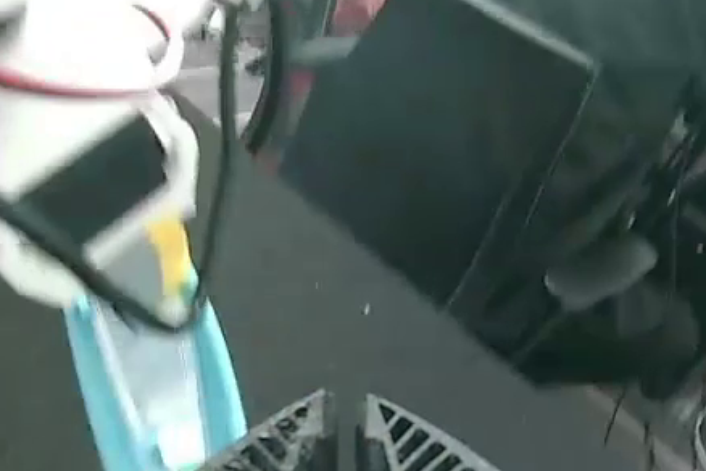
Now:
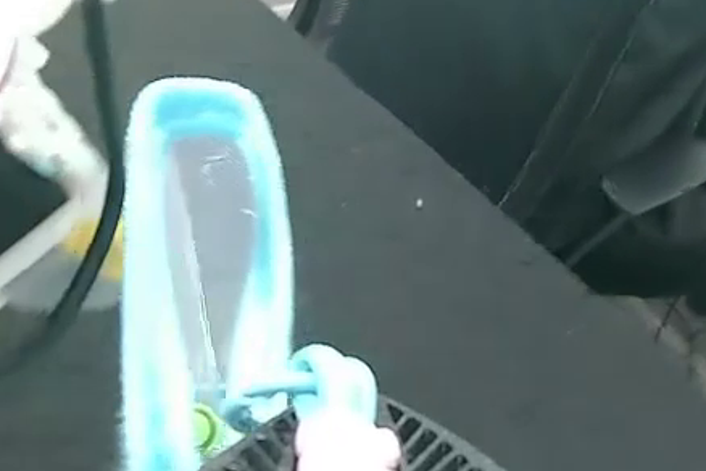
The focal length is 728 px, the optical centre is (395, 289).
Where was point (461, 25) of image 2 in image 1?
[405, 142]
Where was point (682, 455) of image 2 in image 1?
out of view
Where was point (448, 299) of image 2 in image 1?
[399, 406]
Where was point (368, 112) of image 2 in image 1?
[319, 229]
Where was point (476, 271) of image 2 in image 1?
[425, 377]
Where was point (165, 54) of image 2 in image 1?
hidden
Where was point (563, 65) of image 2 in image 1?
[500, 177]
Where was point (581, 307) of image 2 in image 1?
[526, 407]
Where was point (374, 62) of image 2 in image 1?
[326, 175]
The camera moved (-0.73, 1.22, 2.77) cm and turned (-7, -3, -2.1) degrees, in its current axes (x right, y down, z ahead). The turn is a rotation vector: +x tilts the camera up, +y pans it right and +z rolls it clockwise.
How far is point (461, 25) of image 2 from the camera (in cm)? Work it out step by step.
Match in image 1: (405, 142)
Lens distortion: small
Corrected for the turn = (405, 142) rotated by (7, 3, 2.1) degrees = (451, 47)
Shift in y = 47 - 25 = 22 px
Pixels from centre = 47 - 289 = -242 px
Depth = (focal length · move down - pixels from centre · move ahead) / shift = (728 · 1.22 - (-242) · 2.77) / 22 = (888.16 - (-670.34)) / 22 = 1558.5 / 22 = 70.8 cm
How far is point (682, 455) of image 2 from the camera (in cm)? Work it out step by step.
Match in image 1: out of view, so can't triangulate
Estimated depth ≈ 44.8 cm
